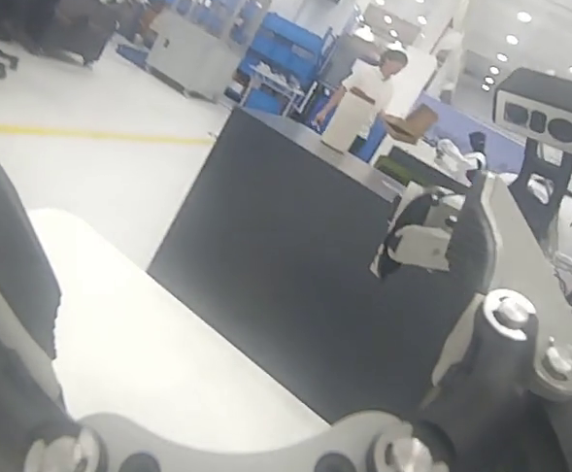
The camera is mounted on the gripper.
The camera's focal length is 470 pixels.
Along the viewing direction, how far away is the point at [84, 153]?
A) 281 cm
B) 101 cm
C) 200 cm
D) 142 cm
A) 281 cm
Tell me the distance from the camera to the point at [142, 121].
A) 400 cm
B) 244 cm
A) 400 cm
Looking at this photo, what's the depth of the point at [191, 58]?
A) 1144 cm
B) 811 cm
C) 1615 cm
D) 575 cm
D) 575 cm
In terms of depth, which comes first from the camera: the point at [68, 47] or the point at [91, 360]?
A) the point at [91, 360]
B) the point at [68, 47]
A) the point at [91, 360]
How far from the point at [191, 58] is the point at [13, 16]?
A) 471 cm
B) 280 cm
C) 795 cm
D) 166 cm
B) 280 cm
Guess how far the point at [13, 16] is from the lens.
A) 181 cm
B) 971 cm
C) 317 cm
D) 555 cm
C) 317 cm
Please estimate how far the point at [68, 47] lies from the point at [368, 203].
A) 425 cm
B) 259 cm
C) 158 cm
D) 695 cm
A) 425 cm
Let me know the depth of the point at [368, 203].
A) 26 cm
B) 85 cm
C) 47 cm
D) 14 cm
B) 85 cm
